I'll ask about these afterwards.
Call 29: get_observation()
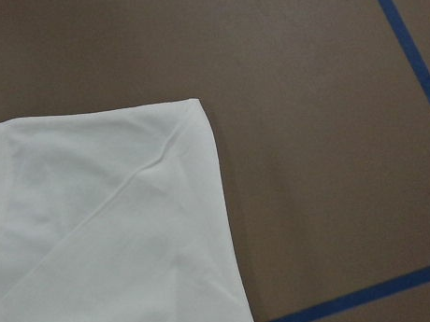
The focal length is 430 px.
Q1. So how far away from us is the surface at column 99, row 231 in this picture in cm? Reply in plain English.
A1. The depth is 35.8 centimetres.

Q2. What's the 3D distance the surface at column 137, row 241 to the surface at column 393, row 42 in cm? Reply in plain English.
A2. Just about 26.2 centimetres.

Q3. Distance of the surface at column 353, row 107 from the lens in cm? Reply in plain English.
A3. It's 35.0 centimetres away.

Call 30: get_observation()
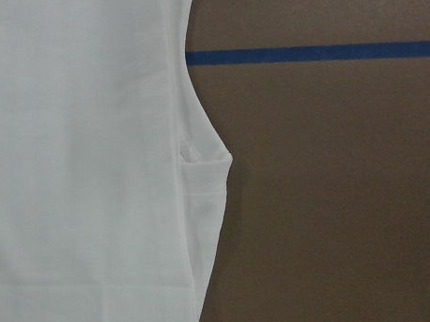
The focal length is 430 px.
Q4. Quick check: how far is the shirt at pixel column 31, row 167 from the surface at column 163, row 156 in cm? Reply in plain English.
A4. Somewhere around 10.0 centimetres.

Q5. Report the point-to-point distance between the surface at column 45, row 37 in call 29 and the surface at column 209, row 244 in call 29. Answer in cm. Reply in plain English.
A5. approx 24.9 centimetres

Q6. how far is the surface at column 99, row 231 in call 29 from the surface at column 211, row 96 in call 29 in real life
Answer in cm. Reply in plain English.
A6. 14.8 centimetres or so.

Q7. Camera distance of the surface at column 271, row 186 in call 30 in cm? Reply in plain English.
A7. Estimated at 28.4 centimetres.

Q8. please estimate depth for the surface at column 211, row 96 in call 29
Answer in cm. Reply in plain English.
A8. 36.8 centimetres or so.

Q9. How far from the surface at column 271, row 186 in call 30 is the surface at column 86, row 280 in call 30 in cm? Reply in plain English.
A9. They're about 14.2 centimetres apart.

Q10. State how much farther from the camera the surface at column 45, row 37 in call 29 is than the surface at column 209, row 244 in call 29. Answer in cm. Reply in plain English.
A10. Just about 5.9 centimetres.

